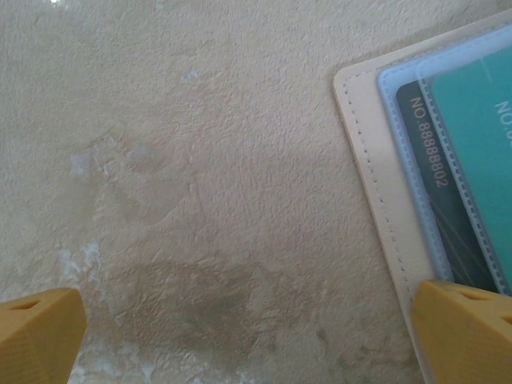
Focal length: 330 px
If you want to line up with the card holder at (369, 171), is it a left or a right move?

right

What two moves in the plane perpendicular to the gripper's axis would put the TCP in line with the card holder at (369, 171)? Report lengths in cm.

3.7 cm right, 3.0 cm up

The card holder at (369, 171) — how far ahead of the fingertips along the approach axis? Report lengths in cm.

around 2.0 cm

